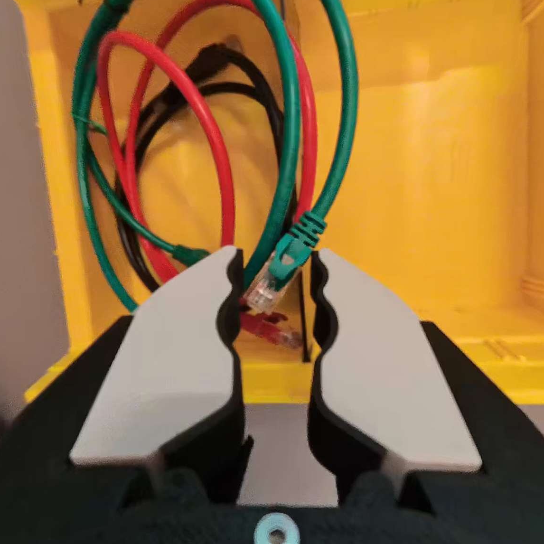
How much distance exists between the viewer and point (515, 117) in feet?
0.73

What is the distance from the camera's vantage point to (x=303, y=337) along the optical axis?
0.18m

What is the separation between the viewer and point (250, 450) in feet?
0.91

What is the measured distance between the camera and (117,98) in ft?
0.84

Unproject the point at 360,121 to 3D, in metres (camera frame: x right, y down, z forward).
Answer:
(0.055, -0.094, 0.237)

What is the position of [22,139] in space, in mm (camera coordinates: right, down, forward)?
(-180, -96, 281)

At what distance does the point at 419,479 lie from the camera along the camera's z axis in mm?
62

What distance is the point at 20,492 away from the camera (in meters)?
0.06

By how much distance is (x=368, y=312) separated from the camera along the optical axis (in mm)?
98

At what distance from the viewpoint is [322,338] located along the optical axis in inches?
4.17

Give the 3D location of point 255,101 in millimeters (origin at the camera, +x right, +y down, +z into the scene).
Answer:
(-10, -110, 247)

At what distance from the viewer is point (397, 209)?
0.785 ft
